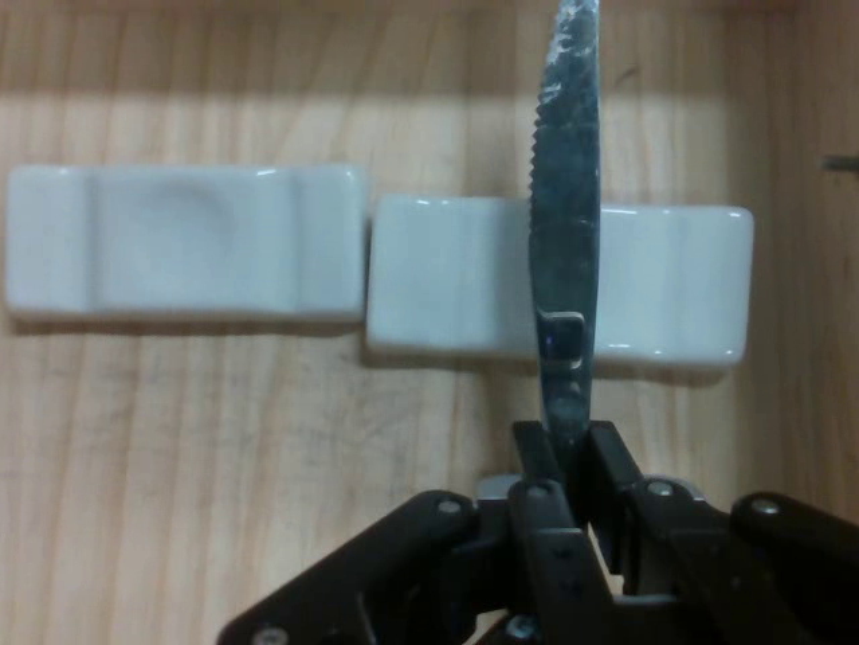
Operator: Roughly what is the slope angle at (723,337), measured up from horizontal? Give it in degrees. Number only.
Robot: 9
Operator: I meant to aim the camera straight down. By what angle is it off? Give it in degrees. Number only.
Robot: 11
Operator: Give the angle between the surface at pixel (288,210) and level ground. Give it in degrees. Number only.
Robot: 12
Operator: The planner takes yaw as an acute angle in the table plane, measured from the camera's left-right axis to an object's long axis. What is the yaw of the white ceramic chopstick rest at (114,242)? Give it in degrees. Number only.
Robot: 1
